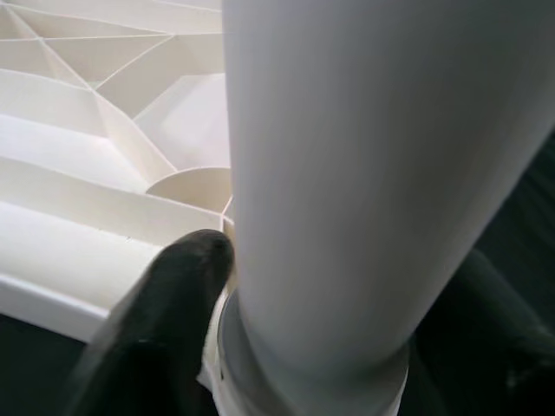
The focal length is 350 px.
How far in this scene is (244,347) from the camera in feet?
0.243

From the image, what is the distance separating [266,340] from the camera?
67 mm

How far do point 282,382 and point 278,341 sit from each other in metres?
0.014

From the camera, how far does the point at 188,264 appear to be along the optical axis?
2.75 inches

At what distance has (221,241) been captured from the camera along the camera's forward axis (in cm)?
8.7

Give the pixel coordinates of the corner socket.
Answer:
(192, 185)

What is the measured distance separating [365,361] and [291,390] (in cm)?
1.8

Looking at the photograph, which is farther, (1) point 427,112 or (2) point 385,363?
(2) point 385,363

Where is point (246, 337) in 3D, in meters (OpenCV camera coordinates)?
(-0.006, 0.028, 0.073)

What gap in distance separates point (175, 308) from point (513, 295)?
2.45 inches

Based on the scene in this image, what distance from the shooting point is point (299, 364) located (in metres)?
0.067

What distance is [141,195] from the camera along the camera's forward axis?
0.158 metres

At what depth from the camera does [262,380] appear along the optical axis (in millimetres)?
74

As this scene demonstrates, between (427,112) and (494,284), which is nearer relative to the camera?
(427,112)

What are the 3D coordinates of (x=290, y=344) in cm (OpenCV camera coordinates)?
(0.2, 2.6, 6.4)

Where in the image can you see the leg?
(373, 173)

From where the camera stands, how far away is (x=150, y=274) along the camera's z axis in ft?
0.232
